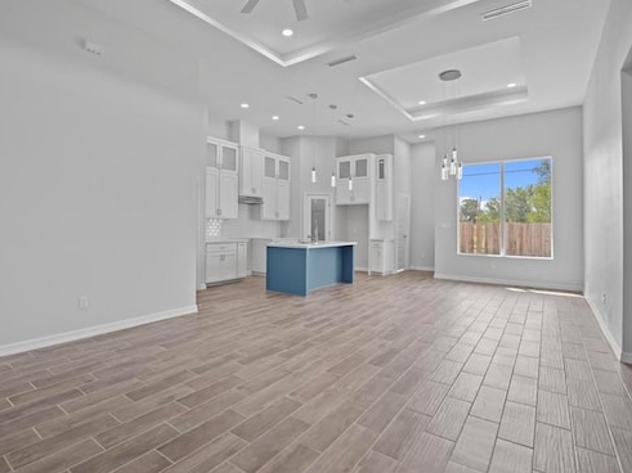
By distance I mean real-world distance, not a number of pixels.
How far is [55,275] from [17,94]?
1.72 meters

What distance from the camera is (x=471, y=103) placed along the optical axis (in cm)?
713

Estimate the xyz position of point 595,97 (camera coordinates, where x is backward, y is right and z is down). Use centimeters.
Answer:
(-494, 366, -185)

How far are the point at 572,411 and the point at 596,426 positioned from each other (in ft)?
0.57

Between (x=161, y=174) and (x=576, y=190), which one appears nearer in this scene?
(x=161, y=174)

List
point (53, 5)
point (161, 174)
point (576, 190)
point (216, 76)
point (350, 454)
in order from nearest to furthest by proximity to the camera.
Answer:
point (350, 454)
point (53, 5)
point (161, 174)
point (216, 76)
point (576, 190)

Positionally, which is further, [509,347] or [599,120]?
[599,120]

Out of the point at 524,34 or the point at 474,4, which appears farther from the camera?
the point at 524,34

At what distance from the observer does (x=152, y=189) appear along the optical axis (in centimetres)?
417

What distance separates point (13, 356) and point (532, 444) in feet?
13.0

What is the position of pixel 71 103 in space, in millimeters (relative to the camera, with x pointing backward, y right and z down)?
(-3400, -2481, -1349)

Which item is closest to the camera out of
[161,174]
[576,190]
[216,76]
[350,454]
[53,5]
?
[350,454]

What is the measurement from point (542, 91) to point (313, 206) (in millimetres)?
5157

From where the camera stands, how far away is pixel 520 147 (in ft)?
24.5

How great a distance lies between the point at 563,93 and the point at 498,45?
2.26 metres

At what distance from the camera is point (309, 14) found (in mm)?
3995

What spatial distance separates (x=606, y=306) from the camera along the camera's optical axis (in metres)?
4.17

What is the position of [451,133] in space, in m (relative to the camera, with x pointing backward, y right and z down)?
(-8.15, 2.98, -2.33)

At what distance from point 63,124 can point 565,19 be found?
216 inches

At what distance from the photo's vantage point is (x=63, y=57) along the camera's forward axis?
3336 mm

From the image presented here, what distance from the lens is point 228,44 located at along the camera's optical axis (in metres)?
4.38

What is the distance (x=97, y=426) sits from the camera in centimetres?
203

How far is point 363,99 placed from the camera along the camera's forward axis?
6.50 metres
